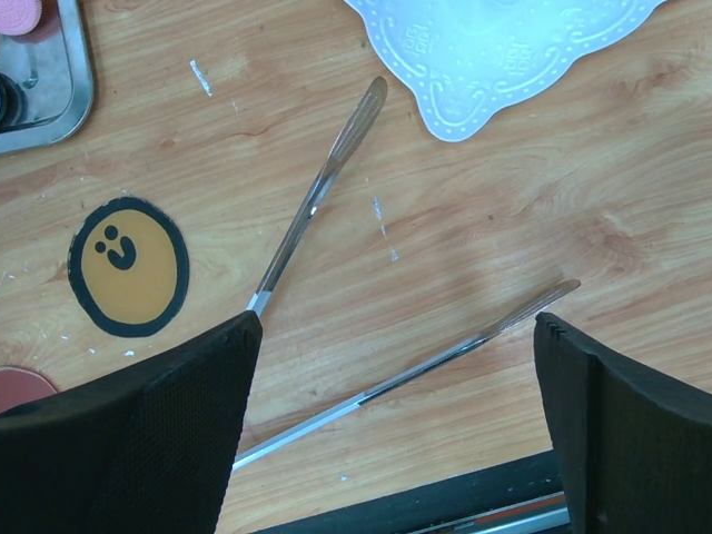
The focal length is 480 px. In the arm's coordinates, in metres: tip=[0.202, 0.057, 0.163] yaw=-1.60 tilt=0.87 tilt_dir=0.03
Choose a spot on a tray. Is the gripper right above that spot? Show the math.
Tray: at (42, 60)
Where the gripper would land: (425, 296)
Offset right in the picture: about -0.254 m
Offset up in the picture: about 0.153 m
Picture right, in the arm's axes = (cos(yaw), sin(yaw)) = (cos(-1.60), sin(-1.60)) = (-0.029, -1.000)
Picture up, in the arm's axes = (-sin(yaw), cos(yaw)) = (1.000, -0.029)
Move = offset right * picture right + offset up * picture up = -0.254 * (-0.029, -1.000) + 0.153 * (1.000, -0.029) = (0.160, 0.250) m
Target = tip + move = (0.202, 0.057) + (0.160, 0.250) = (0.362, 0.307) m
Length of the move = sqrt(0.160^2 + 0.250^2) = 0.297 m
Lined up (within 0.02 m)? 0.297 >= 0.02, so no
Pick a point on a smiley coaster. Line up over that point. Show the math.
Smiley coaster: at (128, 260)
Where the gripper would land: (425, 296)
Offset right in the picture: about -0.197 m
Offset up in the picture: about 0.021 m
Picture right, in the arm's axes = (cos(yaw), sin(yaw)) = (cos(-1.60), sin(-1.60)) = (-0.029, -1.000)
Picture up, in the arm's axes = (-sin(yaw), cos(yaw)) = (1.000, -0.029)
Move = offset right * picture right + offset up * picture up = -0.197 * (-0.029, -1.000) + 0.021 * (1.000, -0.029) = (0.027, 0.196) m
Target = tip + move = (0.202, 0.057) + (0.027, 0.196) = (0.229, 0.253) m
Length of the move = sqrt(0.027^2 + 0.196^2) = 0.198 m
Already lined up (within 0.02 m)? 0.198 >= 0.02, so no
